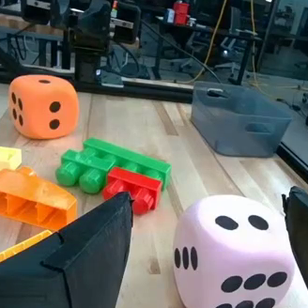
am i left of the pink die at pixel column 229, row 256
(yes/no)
yes
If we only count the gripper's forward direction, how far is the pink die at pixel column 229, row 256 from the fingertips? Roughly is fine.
3 in
